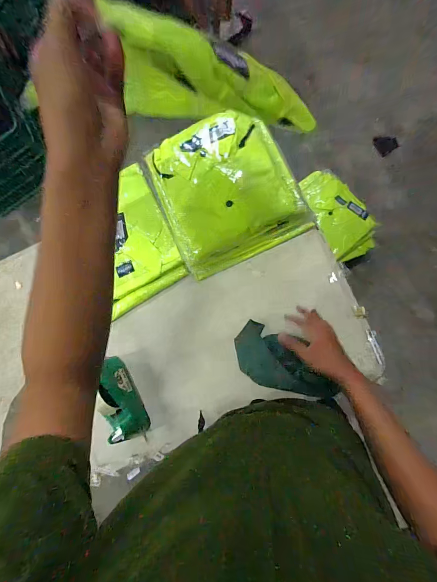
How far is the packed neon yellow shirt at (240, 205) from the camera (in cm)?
67.1
